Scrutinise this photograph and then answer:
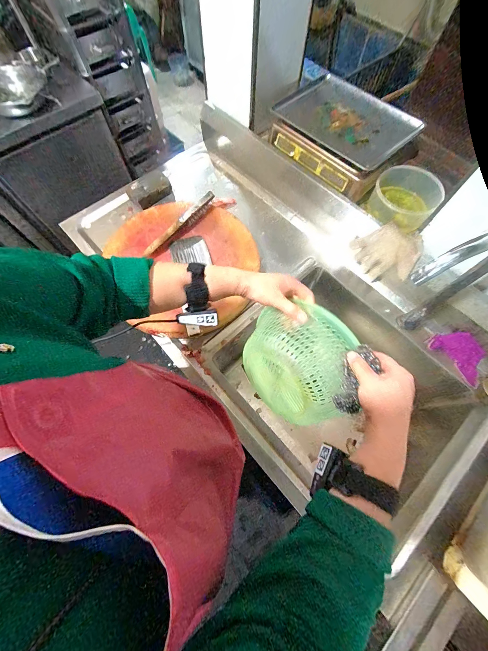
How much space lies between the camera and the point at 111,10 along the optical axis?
1020mm

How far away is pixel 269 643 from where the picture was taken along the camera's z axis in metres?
0.213

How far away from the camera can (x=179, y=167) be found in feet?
2.919

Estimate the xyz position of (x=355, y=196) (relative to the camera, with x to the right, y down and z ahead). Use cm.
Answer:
(29.1, -33.5, 67.4)

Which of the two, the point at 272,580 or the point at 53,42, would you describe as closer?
the point at 272,580

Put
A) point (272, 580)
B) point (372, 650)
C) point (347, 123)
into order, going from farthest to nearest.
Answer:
point (347, 123), point (372, 650), point (272, 580)

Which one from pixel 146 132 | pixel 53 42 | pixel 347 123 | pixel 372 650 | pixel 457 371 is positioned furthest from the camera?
pixel 146 132

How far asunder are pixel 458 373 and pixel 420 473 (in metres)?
0.250

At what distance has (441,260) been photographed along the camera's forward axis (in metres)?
0.376

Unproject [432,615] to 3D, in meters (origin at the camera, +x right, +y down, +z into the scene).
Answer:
(0.324, 0.499, 0.446)

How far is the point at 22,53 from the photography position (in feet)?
3.430

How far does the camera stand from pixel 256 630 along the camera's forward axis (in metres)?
0.220

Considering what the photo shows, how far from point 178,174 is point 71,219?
0.368m

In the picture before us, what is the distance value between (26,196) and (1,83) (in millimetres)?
398

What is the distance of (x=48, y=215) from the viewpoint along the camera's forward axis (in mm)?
1208

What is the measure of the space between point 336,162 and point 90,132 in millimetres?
1095

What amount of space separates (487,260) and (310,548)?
0.534 m

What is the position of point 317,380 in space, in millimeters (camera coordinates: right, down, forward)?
(110, 82, 386)

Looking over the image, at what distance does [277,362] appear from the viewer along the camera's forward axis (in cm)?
42.0

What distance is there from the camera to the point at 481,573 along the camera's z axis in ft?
1.388

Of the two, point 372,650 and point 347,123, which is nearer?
point 372,650

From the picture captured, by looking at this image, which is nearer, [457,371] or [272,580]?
[272,580]

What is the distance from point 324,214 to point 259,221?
7.69 inches
